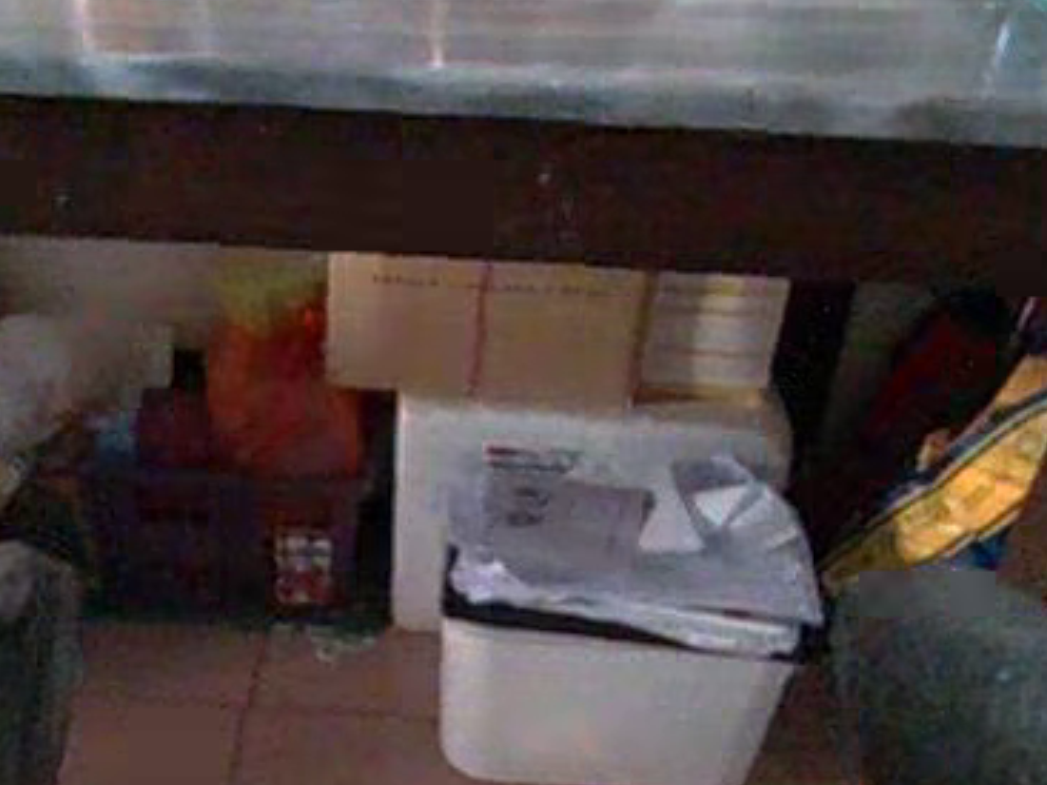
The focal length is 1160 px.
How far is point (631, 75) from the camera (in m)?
0.494
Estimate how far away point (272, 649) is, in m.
1.236
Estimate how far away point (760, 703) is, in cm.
99.6
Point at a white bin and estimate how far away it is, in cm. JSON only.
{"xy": [537, 706], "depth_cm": 102.1}
